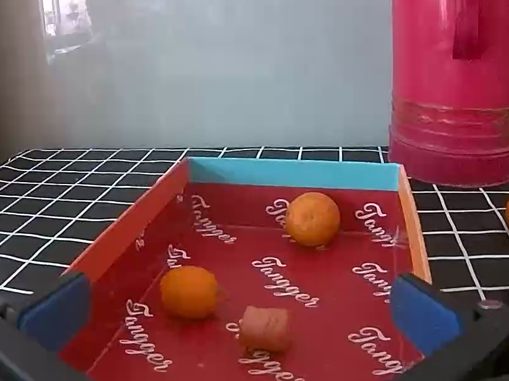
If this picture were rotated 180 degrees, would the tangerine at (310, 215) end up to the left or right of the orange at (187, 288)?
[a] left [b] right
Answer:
[a] left
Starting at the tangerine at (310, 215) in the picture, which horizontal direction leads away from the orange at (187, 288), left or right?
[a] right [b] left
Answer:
[a] right
